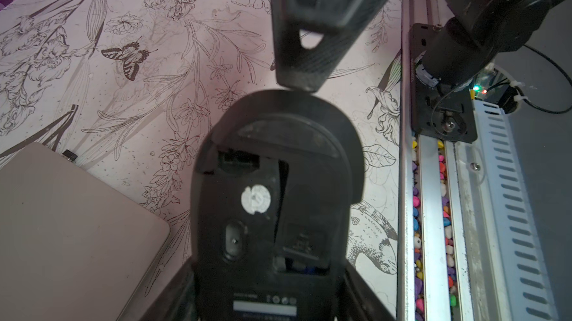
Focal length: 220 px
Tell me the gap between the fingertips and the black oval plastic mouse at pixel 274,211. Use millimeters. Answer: I'd put it at 37 mm.
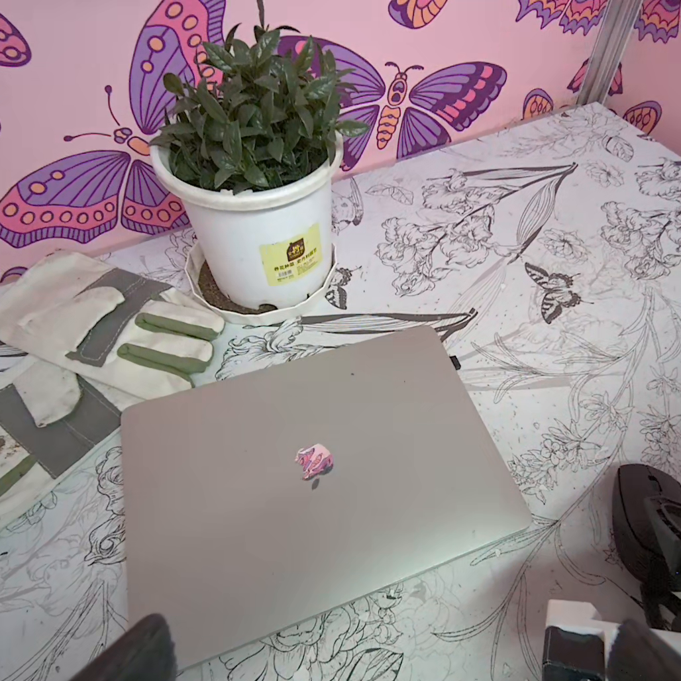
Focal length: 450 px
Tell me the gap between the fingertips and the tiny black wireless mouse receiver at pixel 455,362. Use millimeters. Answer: I'd put it at 362 mm.
